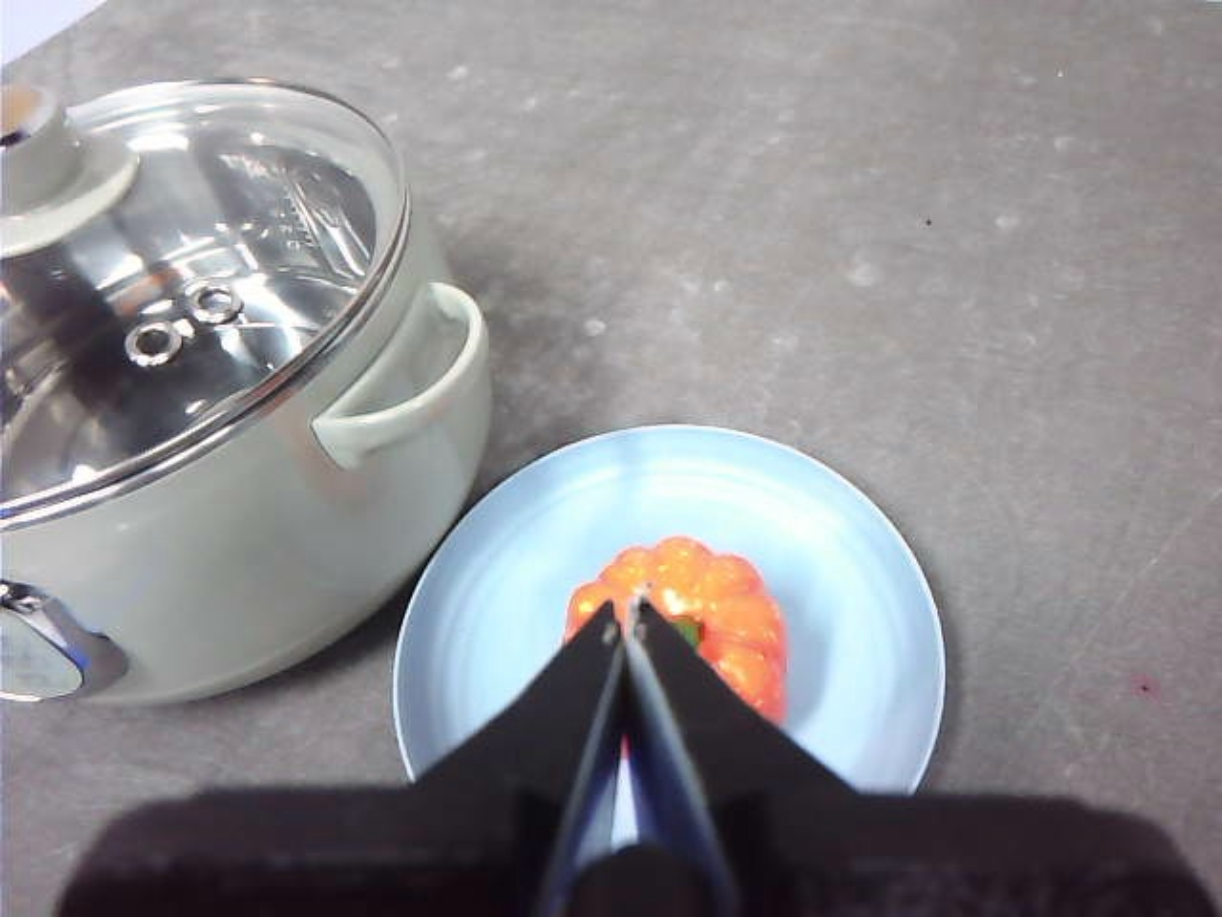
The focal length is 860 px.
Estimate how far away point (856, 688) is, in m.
0.321
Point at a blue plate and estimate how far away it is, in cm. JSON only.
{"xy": [842, 572], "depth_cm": 34.7}
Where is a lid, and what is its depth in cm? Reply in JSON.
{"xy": [182, 270], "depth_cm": 40.8}
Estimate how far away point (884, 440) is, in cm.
39.3
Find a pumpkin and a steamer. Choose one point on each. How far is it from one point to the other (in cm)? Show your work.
Pumpkin: pixel (713, 616), depth ≈ 28.5 cm
Steamer: pixel (249, 537), depth ≈ 27.7 cm
Difference across the image ≈ 15.2 cm
Depth difference = 28.5 - 27.7 = 0.8 cm
Distance = √(difference across the image² + depth difference²) = √(15.2² + 0.8²) = 15.2 cm
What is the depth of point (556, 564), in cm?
37.0
